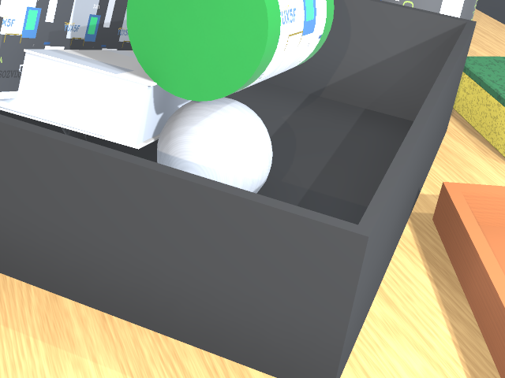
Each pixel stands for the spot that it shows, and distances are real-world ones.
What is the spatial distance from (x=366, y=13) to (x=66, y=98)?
21.6cm

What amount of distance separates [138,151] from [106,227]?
0.454 ft

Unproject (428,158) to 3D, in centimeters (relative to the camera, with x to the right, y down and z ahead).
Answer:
(9.4, -1.6, 39.8)

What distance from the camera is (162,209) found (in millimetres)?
269

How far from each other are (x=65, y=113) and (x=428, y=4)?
0.286 m

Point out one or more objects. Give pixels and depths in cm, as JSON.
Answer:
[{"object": "ball", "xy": [218, 143], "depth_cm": 33.9}]

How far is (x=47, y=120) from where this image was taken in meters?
0.341

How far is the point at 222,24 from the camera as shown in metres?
0.315

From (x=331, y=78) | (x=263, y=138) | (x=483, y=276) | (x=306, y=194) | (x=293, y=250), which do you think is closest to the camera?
(x=293, y=250)

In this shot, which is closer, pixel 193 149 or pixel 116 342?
pixel 116 342

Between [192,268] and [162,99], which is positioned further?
[162,99]

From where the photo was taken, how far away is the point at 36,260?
0.308m

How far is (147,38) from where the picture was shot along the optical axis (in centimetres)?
33.0

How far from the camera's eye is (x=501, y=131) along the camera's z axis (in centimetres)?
46.5

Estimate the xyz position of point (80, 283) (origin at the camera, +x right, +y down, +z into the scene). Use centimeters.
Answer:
(-7.1, 3.9, 30.4)

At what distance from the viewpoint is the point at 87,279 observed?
0.990ft

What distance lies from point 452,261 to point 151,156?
0.171 m

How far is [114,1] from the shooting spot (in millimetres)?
392
